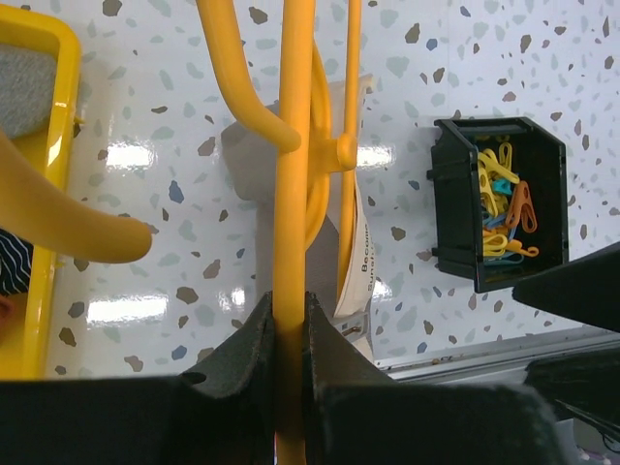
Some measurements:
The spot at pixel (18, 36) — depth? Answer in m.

0.278 m or so.

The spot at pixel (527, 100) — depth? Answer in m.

0.468 m or so.

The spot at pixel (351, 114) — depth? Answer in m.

0.190 m or so.

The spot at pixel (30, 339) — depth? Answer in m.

0.278 m or so.

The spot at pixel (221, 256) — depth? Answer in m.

0.374 m or so.

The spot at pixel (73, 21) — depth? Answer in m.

0.326 m or so.

